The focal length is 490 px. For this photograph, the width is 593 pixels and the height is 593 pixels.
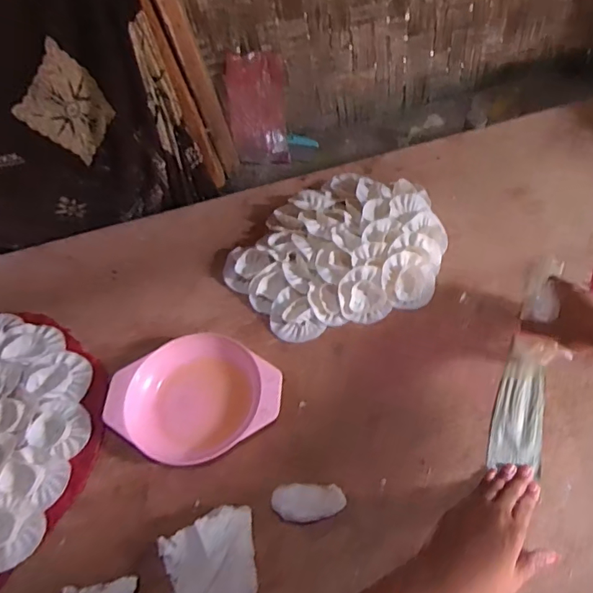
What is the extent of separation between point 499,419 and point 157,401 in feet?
1.291

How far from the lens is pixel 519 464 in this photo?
512mm

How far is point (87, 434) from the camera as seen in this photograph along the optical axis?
2.020 feet

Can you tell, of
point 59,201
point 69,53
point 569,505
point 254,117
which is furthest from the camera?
point 254,117

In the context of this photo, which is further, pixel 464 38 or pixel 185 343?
pixel 464 38

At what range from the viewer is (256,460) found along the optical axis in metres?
0.568

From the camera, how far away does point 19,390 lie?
636 mm

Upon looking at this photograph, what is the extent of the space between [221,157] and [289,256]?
10.54 inches

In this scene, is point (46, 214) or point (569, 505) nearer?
point (569, 505)

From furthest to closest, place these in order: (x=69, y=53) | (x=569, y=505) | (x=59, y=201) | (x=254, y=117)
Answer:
(x=254, y=117), (x=59, y=201), (x=69, y=53), (x=569, y=505)

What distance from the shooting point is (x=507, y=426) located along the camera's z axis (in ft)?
1.748

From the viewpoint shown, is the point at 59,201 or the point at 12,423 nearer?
the point at 12,423

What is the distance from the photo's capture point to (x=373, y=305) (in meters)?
0.623

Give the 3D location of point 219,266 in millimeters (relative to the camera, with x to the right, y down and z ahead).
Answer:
(-97, -42, 701)

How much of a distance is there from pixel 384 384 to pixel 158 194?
0.423 m

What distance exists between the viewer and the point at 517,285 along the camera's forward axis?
0.607 m

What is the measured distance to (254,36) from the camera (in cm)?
75.3

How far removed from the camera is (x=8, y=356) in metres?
0.666

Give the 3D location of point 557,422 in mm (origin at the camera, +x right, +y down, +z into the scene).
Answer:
(305, 147, 524)

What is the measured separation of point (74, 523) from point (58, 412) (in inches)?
4.82

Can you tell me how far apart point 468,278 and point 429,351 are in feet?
0.382

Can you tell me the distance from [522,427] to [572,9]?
76.1 centimetres

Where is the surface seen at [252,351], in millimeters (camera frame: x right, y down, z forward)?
(-46, 67, 621)
